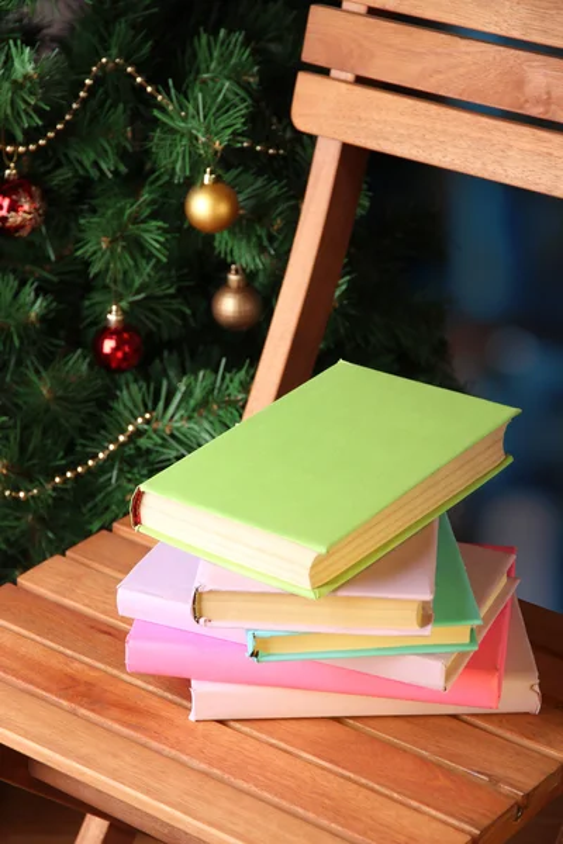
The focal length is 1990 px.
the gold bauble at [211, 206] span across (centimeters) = 5
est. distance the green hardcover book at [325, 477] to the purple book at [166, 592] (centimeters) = 11
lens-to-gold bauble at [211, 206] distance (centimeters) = 144
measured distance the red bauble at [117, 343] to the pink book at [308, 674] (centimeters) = 45
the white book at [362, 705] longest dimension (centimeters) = 20
